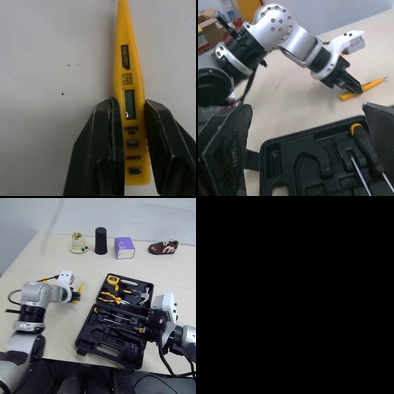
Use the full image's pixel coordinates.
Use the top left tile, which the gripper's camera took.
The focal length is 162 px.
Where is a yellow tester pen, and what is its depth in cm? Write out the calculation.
Position in the image: (127, 61)
Opposite edges: (115, 93), (143, 91)
Size in pixels = sqrt((143 - 115)^2 + (93 - 91)^2) = 28 px
Actual size: about 1.7 cm
Depth = focal length * actual size / size in pixels = 162 * 1.7 / 28 = 9.8 cm
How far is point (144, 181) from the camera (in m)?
0.089
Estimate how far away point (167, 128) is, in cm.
6.6
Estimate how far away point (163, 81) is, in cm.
9.3
